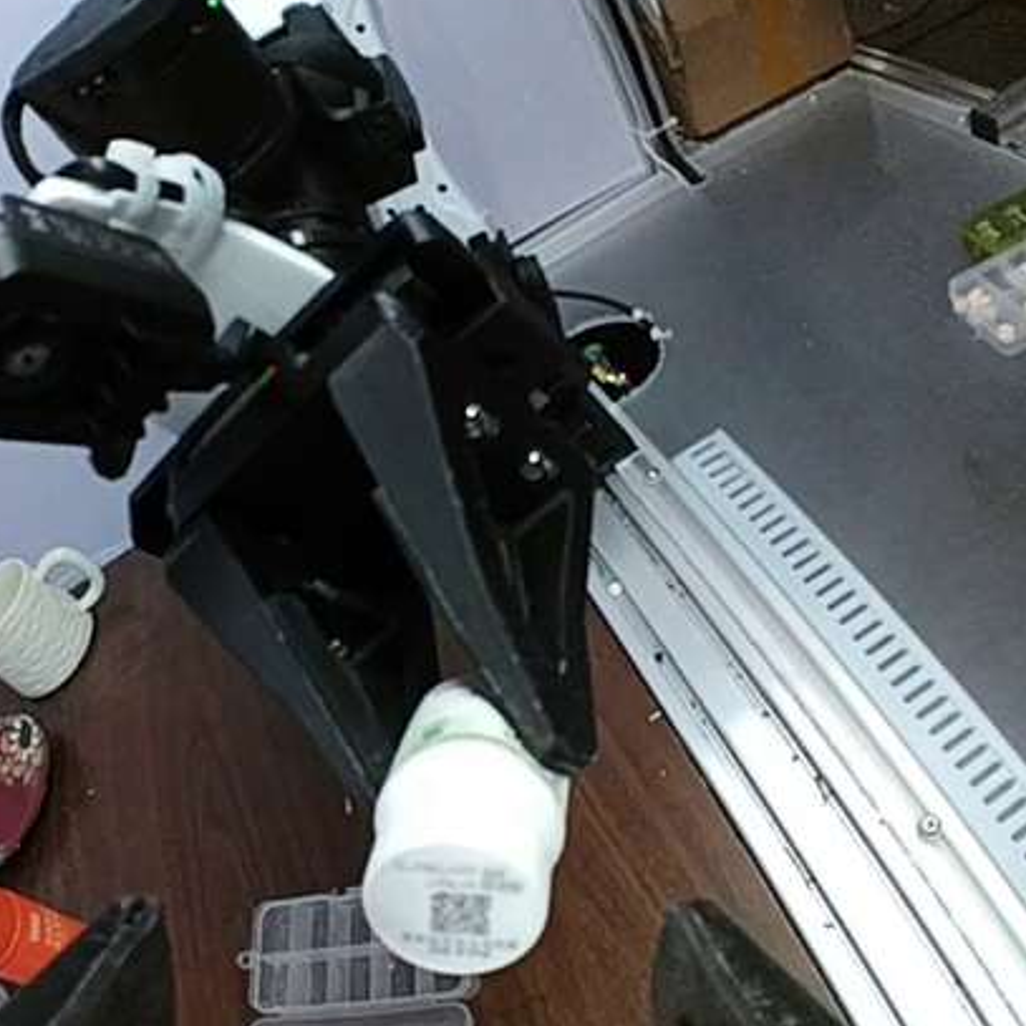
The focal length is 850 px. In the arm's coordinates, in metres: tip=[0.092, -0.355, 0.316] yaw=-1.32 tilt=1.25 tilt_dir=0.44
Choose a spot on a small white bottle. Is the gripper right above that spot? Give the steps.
Small white bottle: pixel (470, 823)
Going straight down, the gripper lands at: (473, 974)
Offset right in the picture ≈ 0.006 m
Offset up in the picture ≈ 0.018 m
Picture right, in the arm's axes = (cos(yaw), sin(yaw)) = (cos(-1.32), sin(-1.32)) = (0.248, -0.969)
Picture up, in the arm's axes = (-sin(yaw), cos(yaw)) = (0.969, 0.248)
Move = offset right × picture right + offset up × picture up = 0.006 × (0.248, -0.969) + 0.018 × (0.969, 0.248) = (0.019, -0.001) m
New position = tip + move = (0.092, -0.355) + (0.019, -0.001) = (0.111, -0.356) m
Length of the move = √(0.019² + (-0.001)²) = 0.019 m
Lined up (within 0.02 m)? 0.019 < 0.02, so yes
